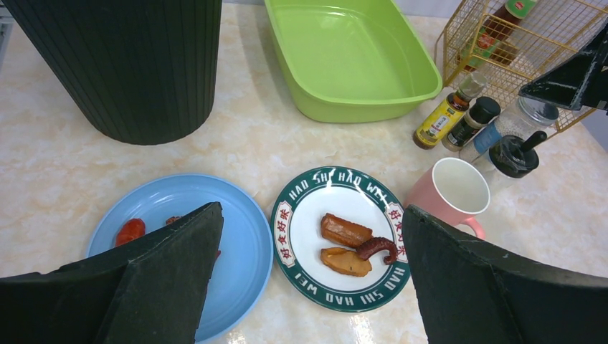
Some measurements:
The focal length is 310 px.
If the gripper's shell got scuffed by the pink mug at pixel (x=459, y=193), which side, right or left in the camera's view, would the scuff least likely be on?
Left
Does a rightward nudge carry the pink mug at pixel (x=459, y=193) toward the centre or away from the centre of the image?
Away from the centre
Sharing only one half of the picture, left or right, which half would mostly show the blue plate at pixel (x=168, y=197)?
Left
